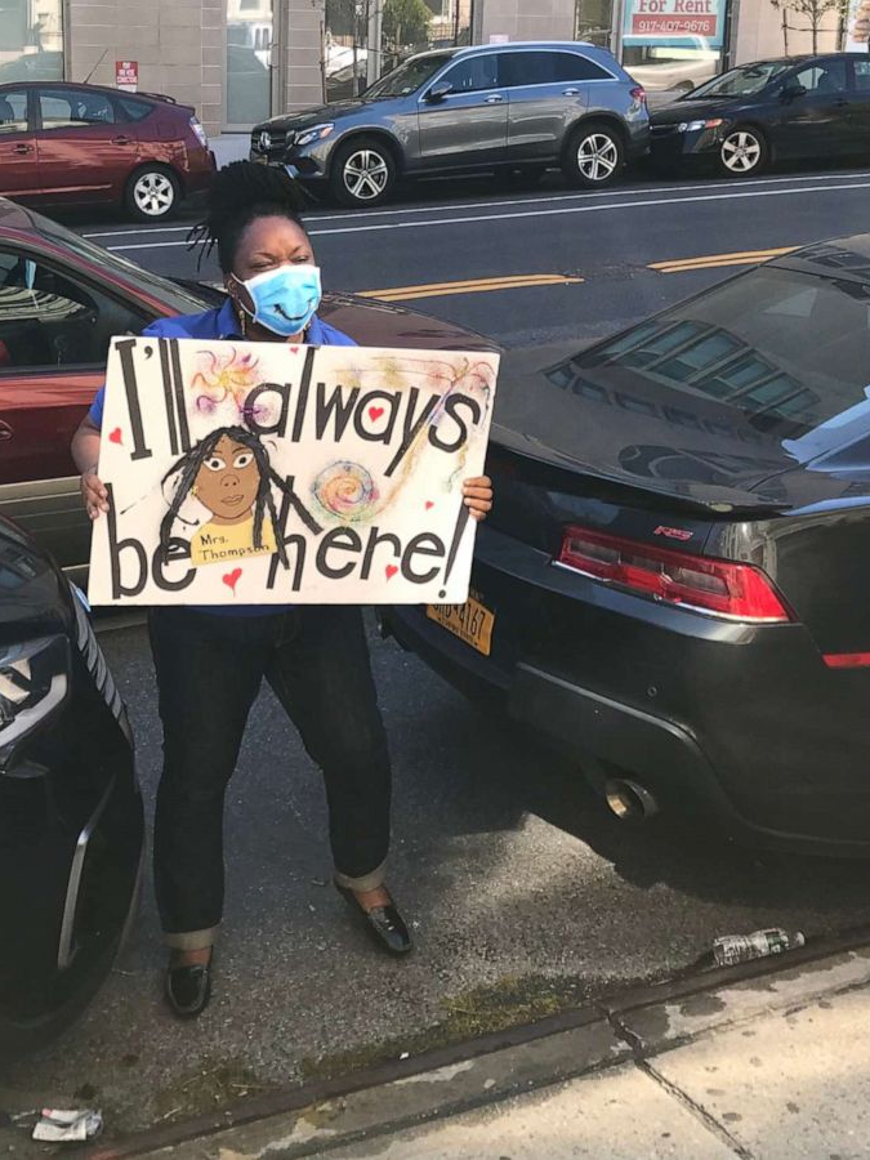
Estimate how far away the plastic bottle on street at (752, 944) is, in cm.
351.8
